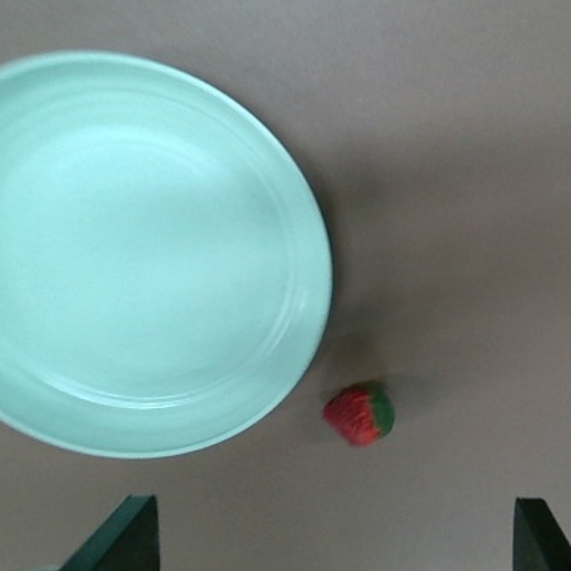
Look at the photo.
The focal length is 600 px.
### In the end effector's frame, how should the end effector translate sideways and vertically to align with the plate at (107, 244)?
left by 123 millimetres, up by 69 millimetres

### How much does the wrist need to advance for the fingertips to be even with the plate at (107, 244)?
139 millimetres

